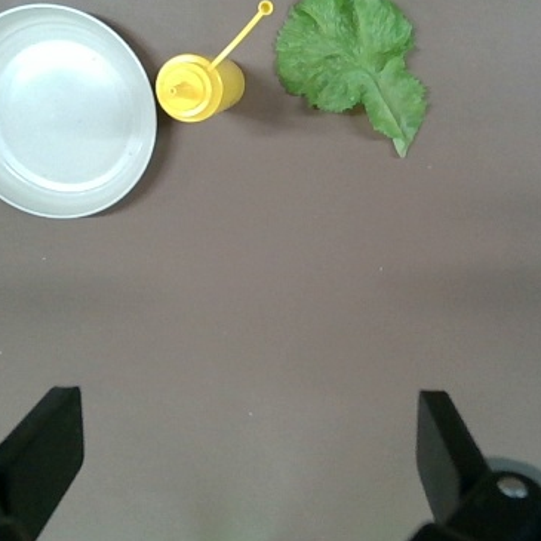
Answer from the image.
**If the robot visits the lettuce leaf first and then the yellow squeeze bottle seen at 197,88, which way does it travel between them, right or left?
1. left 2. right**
1. left

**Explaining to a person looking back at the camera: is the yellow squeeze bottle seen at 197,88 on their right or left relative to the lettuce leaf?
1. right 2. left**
1. right

